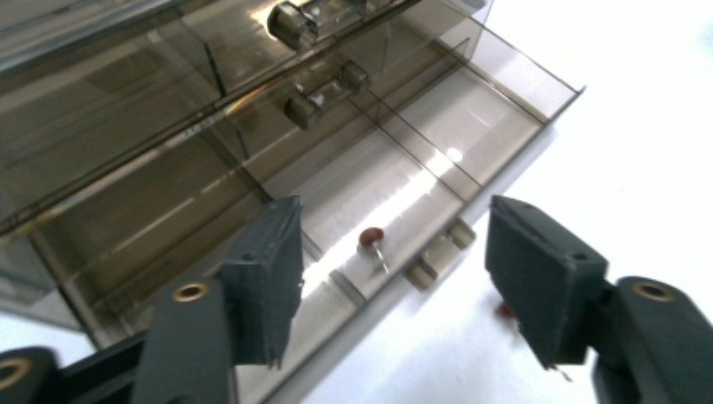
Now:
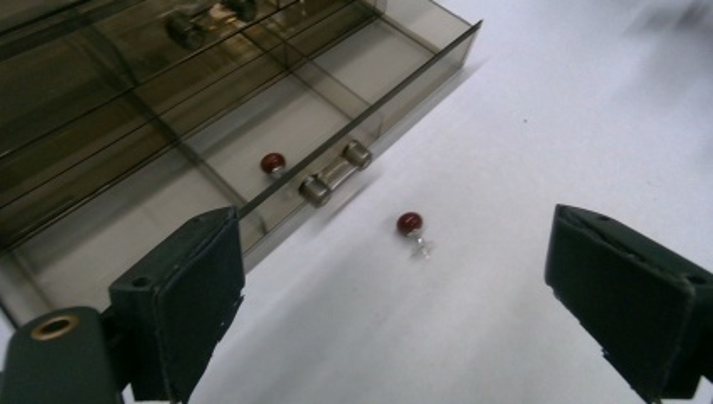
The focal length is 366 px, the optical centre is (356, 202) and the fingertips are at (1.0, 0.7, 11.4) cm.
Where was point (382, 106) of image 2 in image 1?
[489, 185]
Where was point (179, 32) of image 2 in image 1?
[298, 114]
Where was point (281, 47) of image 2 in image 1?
[376, 106]
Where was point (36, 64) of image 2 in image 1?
[169, 156]
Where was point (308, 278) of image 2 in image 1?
[408, 362]
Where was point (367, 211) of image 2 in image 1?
[464, 288]
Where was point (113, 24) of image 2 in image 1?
[240, 110]
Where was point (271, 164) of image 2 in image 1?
[370, 239]
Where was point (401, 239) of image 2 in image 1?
[500, 322]
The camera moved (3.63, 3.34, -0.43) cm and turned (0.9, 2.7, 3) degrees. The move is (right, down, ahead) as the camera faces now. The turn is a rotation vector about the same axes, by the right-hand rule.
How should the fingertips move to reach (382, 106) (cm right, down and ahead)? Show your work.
Same point in image 1: (489, 185)
Lens distortion: small
With the camera's turn undone = (489, 185) rotated by (-0.9, -2.7, -3) degrees = (469, 185)
Parallax in x = 469 - 382 = 87 px
Pixels from centre = 469 - 356 = 113 px
Depth = (focal length * move right - pixels from centre * move ahead) / parallax = (366 * 3.63 - 113 * (-0.43)) / 87 = (1328.58 - (-48.59)) / 87 = 1377.17 / 87 = 15.8 cm
Right of the camera = (x - centre x) * depth / focal length = (382 - 356) * 15.8 / 366 = 1.1 cm
Down from the camera = (y - centre y) * depth / focal length = (106 - 202) * 15.8 / 366 = -4.1 cm
From the fingertips = (right, down, depth) - fingertips = (1.1, -4.1, 15.8) - (1.0, 0.7, 11.4) = (0.1, -4.8, 4.4) cm
Would closing now pinch that exact spot? no
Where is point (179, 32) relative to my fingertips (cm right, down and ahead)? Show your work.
Same point in image 1: (298, 114)
Lens distortion: small
With the camera's turn undone = (298, 114) rotated by (-0.9, -2.7, -3) degrees = (276, 123)
Parallax in x = 276 - 179 = 97 px
Pixels from centre = 276 - 356 = -80 px
Depth = (focal length * move right - pixels from centre * move ahead) / parallax = (366 * 3.63 - (-80) * (-0.43)) / 97 = (1328.58 - 34.4) / 97 = 1294.18 / 97 = 13.3 cm
Right of the camera = (x - centre x) * depth / focal length = (179 - 356) * 13.3 / 366 = -6.4 cm
Down from the camera = (y - centre y) * depth / focal length = (32 - 202) * 13.3 / 366 = -6.2 cm
From the fingertips = (right, down, depth) - fingertips = (-6.4, -6.2, 13.3) - (1.0, 0.7, 11.4) = (-7.4, -6.9, 1.9) cm
Would closing now pinch that exact spot? no
